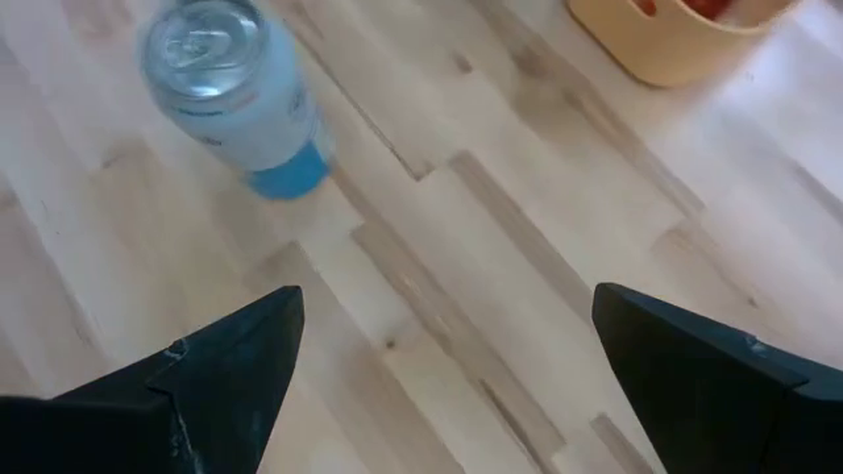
The distance from the fingertips to the can @ [217, 52] is 151 mm.
The lateral shift required before the jaws line up with the orange bin @ [672, 46] is 143 mm to the right.
The distance between the lens and the orange bin @ [672, 46] is 258 mm.
